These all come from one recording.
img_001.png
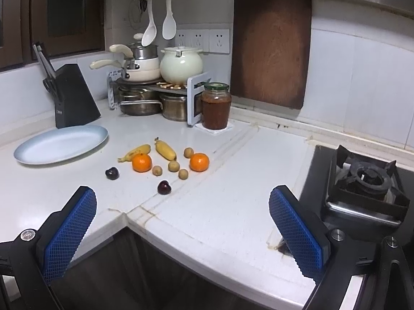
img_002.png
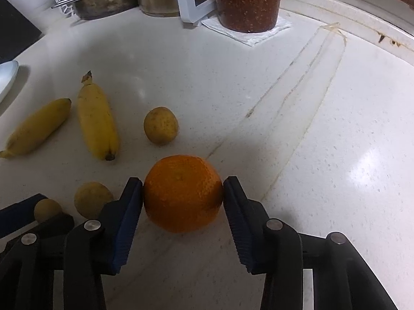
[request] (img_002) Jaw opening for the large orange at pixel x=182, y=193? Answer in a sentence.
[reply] I'd put it at 4 centimetres.
